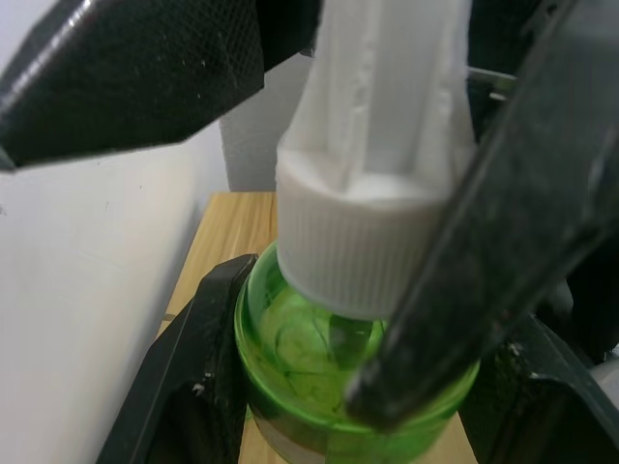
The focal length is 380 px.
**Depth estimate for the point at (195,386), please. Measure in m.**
Roughly 0.057 meters.

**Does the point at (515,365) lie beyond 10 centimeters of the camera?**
No

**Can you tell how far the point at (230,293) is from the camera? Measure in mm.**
About 71 millimeters.

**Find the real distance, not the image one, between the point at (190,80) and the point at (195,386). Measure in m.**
Around 0.047 meters, point to point.

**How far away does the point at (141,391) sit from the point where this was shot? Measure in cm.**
Roughly 5.7 centimeters.

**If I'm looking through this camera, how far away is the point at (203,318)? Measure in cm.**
Depth: 6.6 centimeters.

